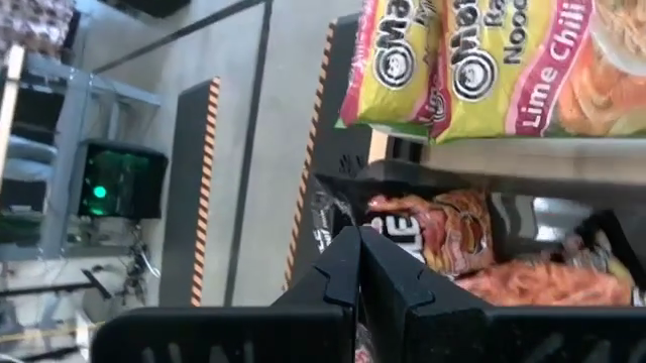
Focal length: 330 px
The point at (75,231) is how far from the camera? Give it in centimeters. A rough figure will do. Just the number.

197

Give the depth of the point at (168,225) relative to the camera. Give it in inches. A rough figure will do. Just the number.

87

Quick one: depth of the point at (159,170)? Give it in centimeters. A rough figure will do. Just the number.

218

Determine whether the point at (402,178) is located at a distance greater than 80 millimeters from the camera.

Yes.

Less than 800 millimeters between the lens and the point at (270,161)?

No.

